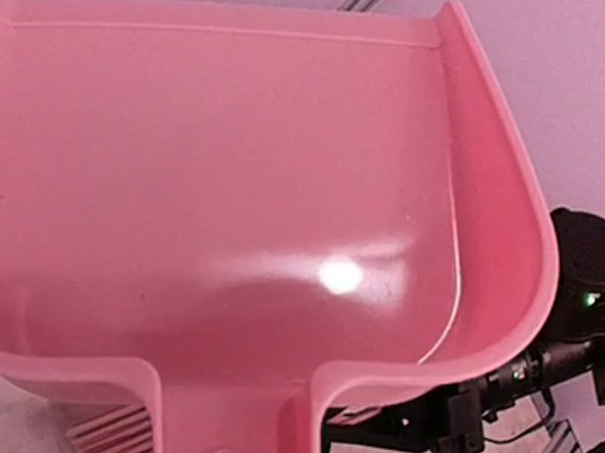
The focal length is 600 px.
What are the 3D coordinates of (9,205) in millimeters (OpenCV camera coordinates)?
(-69, -6, 130)

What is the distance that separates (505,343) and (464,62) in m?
0.088

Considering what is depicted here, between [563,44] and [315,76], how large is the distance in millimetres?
740

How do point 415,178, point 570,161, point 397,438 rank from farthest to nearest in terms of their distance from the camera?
point 570,161 > point 397,438 > point 415,178

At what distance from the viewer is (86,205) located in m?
0.133

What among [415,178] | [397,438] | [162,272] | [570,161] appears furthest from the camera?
[570,161]

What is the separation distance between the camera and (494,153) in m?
0.141

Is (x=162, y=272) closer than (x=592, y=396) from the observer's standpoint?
Yes

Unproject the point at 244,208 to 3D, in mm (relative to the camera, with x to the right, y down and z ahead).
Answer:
(-14, -4, 139)

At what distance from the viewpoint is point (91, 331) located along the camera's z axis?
0.122 metres

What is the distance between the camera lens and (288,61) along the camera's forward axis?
0.523 ft

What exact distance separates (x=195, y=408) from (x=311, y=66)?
10.6 cm

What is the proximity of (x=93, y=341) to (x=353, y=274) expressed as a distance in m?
0.061

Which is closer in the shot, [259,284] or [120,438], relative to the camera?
[259,284]

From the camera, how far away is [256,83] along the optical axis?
15.5cm

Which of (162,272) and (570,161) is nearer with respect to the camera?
(162,272)

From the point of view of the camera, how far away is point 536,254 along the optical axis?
118mm

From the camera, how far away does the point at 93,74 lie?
0.148 metres

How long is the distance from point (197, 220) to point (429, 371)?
6.7 cm

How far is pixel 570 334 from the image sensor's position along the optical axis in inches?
14.05

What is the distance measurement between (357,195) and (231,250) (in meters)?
0.034

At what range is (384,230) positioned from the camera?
0.143m

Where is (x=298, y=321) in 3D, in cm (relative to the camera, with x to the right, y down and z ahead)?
(-0.1, 2.1, 13.1)
